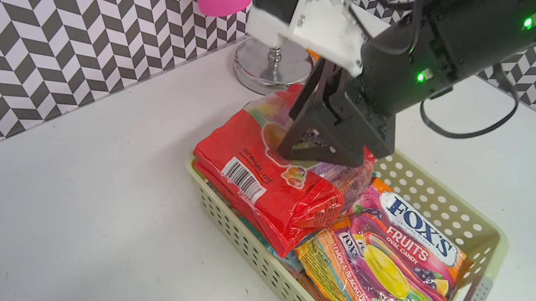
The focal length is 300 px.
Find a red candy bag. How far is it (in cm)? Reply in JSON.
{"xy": [292, 197], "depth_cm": 28.4}
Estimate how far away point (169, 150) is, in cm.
44.3
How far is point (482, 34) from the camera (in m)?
0.180
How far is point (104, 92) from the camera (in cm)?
49.3
